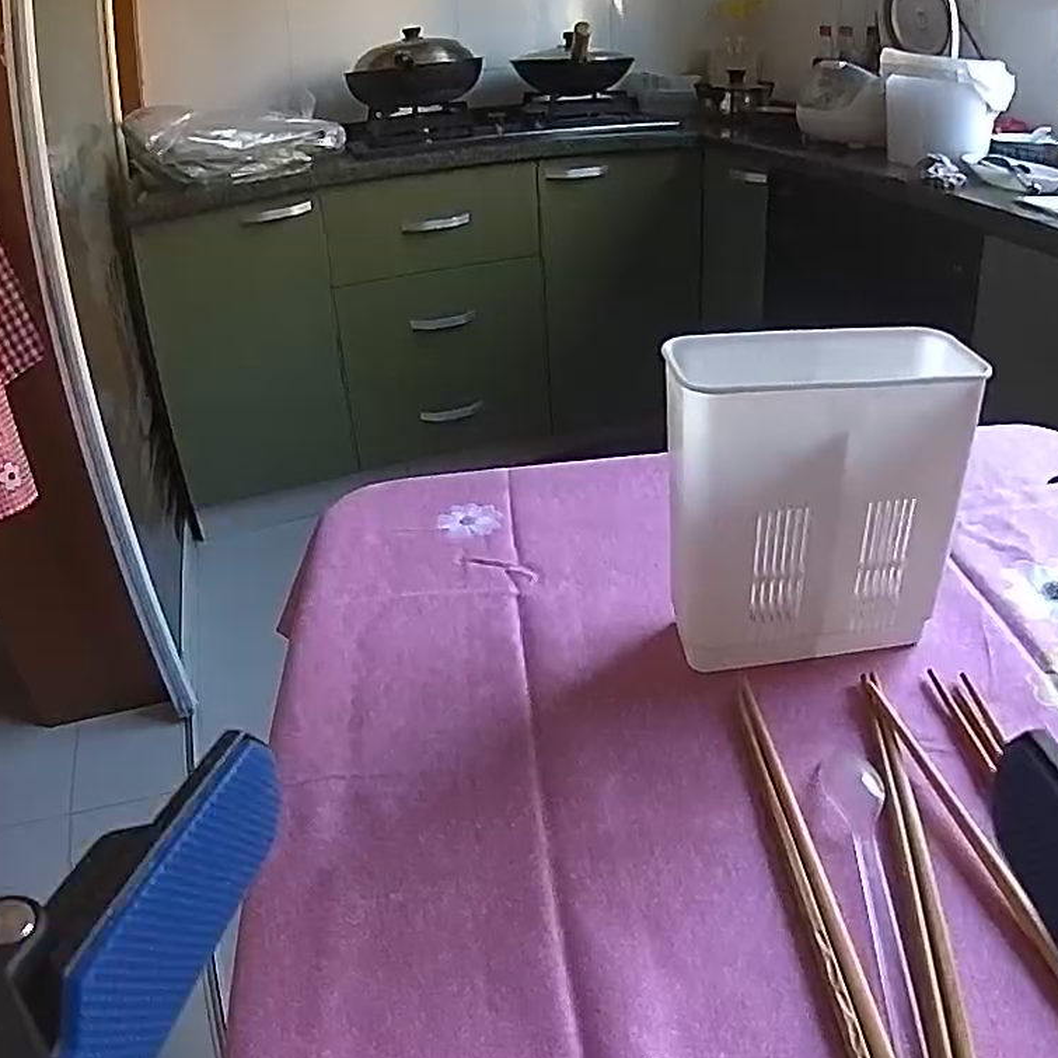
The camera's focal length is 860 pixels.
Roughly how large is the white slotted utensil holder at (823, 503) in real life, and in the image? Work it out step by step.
True span ≈ 16.4 cm
Edges: (825, 330), (838, 655)
Apparent span = √((838 − 825)² + (655 − 330)²) = 325 px
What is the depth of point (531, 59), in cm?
186.3
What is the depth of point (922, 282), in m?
1.338
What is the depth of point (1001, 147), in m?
1.413
